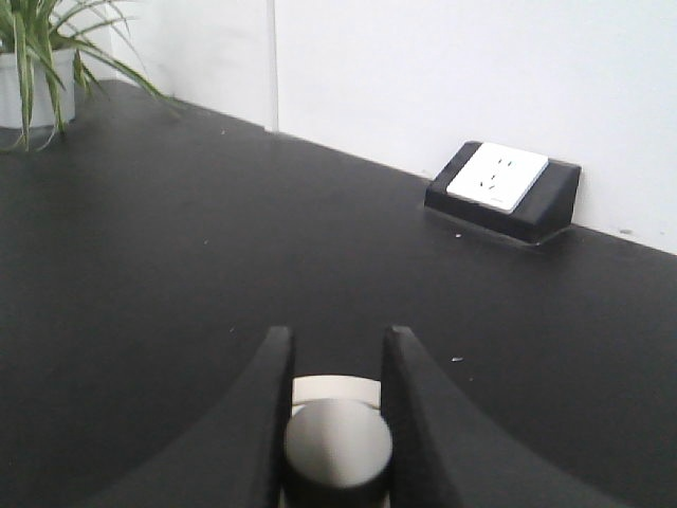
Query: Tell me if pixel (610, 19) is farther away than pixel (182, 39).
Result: No.
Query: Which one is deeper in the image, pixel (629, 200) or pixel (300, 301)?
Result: Pixel (629, 200) sits farther back.
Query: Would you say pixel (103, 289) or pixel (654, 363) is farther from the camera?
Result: Pixel (103, 289) is further.
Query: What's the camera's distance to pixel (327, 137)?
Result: Roughly 0.894 m.
